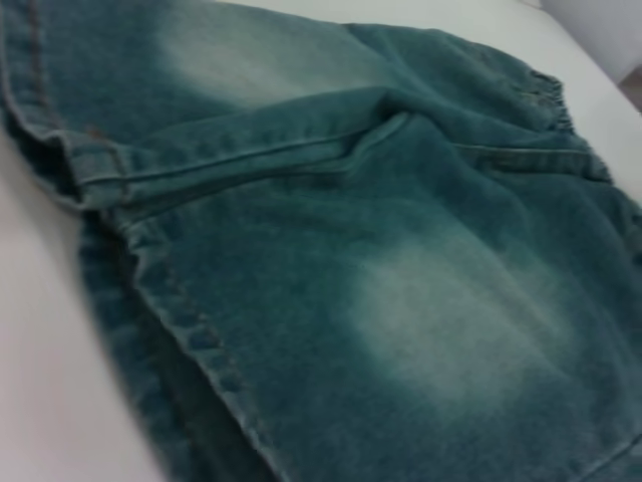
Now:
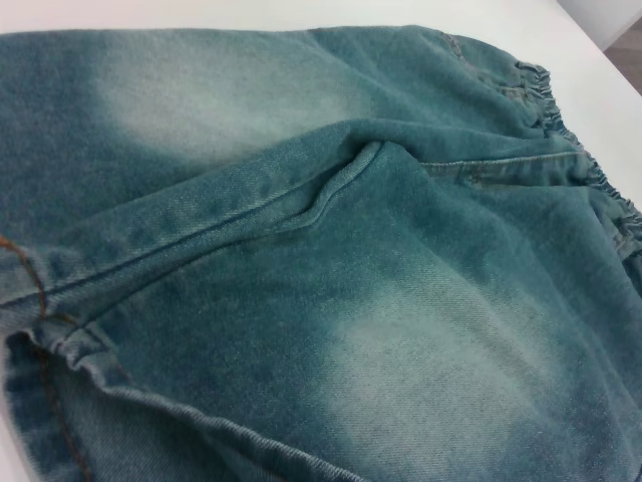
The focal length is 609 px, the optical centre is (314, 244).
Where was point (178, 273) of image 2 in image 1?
[228, 191]
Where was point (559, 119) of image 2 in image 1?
[571, 127]
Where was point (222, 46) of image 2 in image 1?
[268, 24]
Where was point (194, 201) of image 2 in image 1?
[249, 128]
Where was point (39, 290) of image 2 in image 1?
[121, 176]
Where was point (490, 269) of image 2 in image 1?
[506, 239]
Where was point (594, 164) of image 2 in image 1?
[605, 167]
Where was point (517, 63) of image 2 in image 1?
[532, 72]
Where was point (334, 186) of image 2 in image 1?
[367, 142]
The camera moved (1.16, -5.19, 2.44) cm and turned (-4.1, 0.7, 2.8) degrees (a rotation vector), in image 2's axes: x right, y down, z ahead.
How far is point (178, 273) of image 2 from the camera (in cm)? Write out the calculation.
Match in image 1: (228, 191)
Lens distortion: small
Corrected for the turn = (228, 191) rotated by (4.1, -0.7, -2.8) degrees = (216, 151)
Shift in y = 151 − 273 = -122 px
Pixels from centre = 151 − 244 = -93 px
Depth = (focal length × move down − pixels from centre × move ahead) / shift = (609 × (-5.19) − (-93) × 2.44) / (-122) = (-3160.71 − (-226.92)) / (-122) = -2933.79 / (-122) = 24.0 cm
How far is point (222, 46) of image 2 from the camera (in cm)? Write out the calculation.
Match in image 1: (268, 24)
Lens distortion: small
Corrected for the turn = (268, 24) rotated by (4.1, -0.7, -2.8) degrees = (247, -24)
Shift in y = -24 − 46 = -70 px
Pixels from centre = -24 − 244 = -268 px
Depth = (focal length × move down − pixels from centre × move ahead) / shift = (609 × (-5.19) − (-268) × 2.44) / (-70) = (-3160.71 − (-653.92)) / (-70) = -2506.79 / (-70) = 35.8 cm
